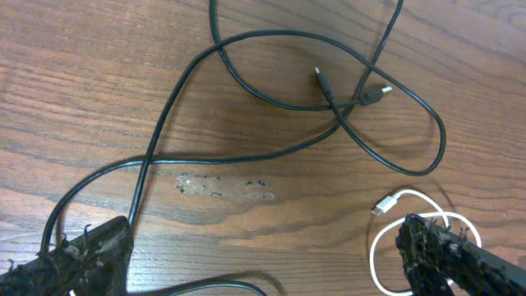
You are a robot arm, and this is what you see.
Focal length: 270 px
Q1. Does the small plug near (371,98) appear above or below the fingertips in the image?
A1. above

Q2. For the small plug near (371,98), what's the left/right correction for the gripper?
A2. 10.6 centimetres to the right

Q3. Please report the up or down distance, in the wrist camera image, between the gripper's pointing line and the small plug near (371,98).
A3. 0.7 centimetres up

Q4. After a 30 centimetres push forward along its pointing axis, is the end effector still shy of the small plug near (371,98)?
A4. no

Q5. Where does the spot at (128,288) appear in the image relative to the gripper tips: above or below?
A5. below

